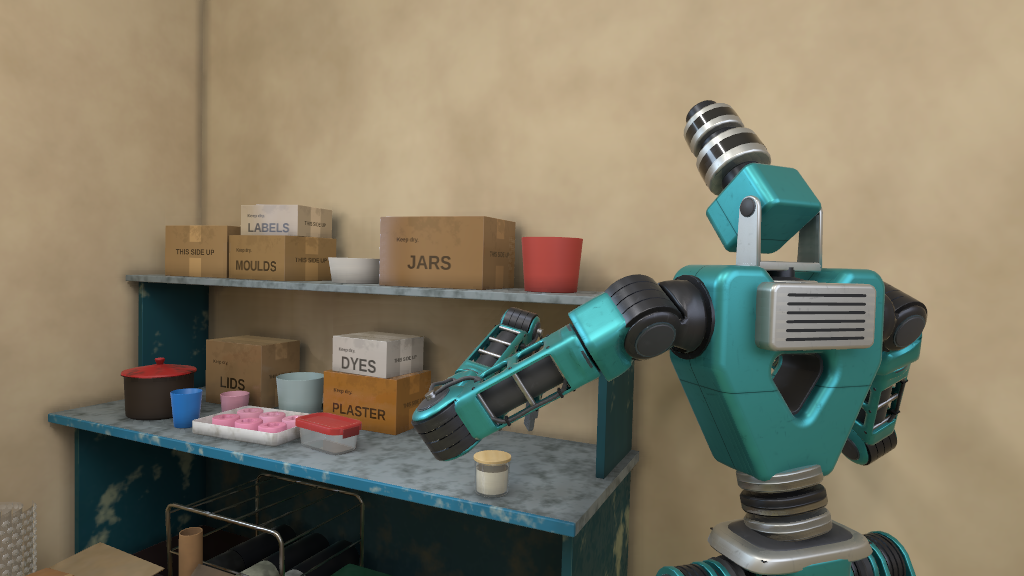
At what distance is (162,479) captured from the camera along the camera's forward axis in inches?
80.98

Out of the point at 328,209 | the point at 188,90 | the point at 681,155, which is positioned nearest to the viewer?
the point at 681,155

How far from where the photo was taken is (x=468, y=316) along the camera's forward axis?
1766 mm

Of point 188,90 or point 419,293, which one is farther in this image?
point 188,90

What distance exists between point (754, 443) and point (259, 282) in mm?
1386

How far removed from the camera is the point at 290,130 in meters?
2.031

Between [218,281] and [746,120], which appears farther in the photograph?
[218,281]

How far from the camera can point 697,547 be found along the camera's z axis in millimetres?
1512

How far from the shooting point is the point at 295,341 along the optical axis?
6.527ft

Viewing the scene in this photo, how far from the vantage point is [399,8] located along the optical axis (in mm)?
1841

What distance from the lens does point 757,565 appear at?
0.795m

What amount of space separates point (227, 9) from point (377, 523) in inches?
70.87

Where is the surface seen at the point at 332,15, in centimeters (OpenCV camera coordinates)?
(-56.7, -86.0, 194.7)

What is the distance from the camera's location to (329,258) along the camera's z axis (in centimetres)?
171.1

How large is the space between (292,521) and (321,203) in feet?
3.450

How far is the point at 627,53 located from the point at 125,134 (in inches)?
61.92

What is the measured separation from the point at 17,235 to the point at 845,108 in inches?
84.11

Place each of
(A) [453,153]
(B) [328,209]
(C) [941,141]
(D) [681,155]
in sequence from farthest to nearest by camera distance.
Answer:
(B) [328,209] → (A) [453,153] → (D) [681,155] → (C) [941,141]

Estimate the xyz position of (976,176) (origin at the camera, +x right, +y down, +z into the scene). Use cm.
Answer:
(95.0, -22.8, 126.1)

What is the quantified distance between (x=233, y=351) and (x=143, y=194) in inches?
24.29

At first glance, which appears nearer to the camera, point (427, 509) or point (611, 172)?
point (611, 172)

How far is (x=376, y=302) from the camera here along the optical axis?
190.1 centimetres

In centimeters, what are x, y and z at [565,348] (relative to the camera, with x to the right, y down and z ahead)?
(7.0, 7.9, 80.1)
